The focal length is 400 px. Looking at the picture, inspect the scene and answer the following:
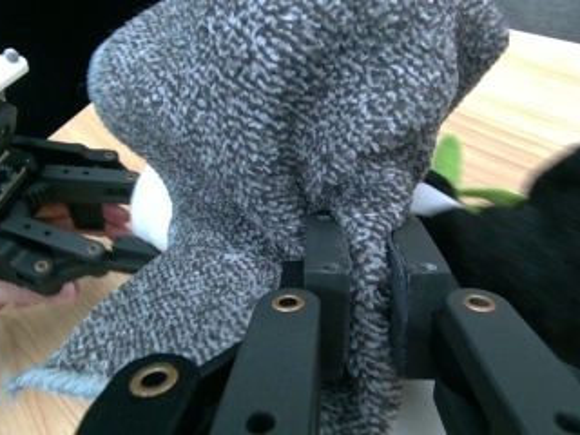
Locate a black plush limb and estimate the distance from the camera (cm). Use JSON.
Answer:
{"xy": [579, 245], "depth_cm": 10.6}

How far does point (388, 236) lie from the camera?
0.09 m

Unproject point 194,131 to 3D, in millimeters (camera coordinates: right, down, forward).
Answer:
(-22, -20, 94)

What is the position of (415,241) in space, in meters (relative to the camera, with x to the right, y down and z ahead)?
(0.028, 0.005, 0.084)

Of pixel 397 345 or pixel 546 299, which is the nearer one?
pixel 397 345

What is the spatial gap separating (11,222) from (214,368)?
182 mm

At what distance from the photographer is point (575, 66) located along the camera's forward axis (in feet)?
0.97

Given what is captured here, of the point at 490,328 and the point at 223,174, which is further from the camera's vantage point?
the point at 223,174

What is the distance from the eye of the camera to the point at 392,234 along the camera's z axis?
8.9cm

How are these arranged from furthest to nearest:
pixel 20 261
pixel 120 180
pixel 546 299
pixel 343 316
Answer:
1. pixel 120 180
2. pixel 20 261
3. pixel 546 299
4. pixel 343 316

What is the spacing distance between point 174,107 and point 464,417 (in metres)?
0.09

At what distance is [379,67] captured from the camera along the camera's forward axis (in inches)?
3.20

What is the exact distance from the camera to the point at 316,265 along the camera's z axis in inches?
3.06

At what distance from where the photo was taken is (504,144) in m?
0.28

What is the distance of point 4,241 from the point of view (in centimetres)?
19.0

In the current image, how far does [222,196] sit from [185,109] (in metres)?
0.02

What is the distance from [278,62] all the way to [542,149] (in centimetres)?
26.2

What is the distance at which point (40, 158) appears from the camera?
0.23m
